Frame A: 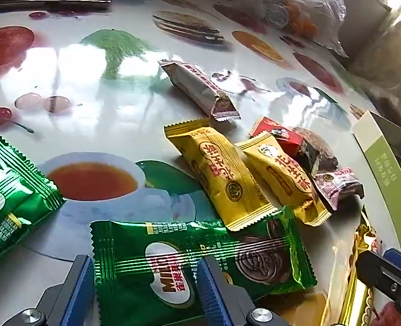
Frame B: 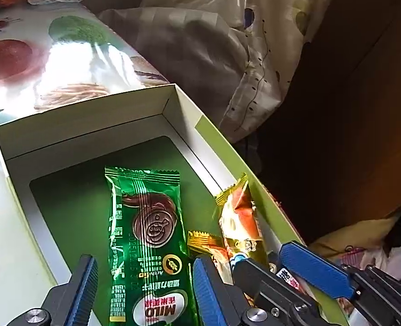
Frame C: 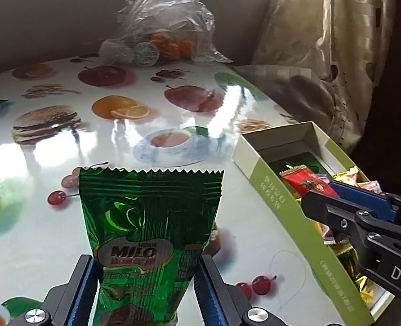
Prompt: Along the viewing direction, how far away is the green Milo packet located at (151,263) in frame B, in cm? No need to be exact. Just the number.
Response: 15

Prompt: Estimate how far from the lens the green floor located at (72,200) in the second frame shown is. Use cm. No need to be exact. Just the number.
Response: 16

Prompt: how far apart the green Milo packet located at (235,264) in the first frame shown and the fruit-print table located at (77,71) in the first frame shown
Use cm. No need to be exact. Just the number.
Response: 18

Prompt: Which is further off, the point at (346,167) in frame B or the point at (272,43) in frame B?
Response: point at (346,167) in frame B

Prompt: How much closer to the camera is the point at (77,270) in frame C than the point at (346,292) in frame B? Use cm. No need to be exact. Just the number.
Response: 5

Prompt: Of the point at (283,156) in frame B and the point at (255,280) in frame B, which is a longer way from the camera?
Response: point at (283,156) in frame B

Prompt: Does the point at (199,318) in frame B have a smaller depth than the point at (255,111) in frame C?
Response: yes

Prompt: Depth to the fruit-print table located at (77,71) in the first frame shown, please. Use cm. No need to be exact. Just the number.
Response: 20

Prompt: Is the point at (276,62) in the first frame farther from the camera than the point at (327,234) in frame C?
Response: yes

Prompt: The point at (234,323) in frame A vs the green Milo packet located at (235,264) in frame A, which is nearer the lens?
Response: point at (234,323) in frame A

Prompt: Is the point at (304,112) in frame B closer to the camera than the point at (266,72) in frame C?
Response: no

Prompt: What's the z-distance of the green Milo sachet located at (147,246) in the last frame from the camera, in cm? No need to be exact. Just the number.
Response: 10

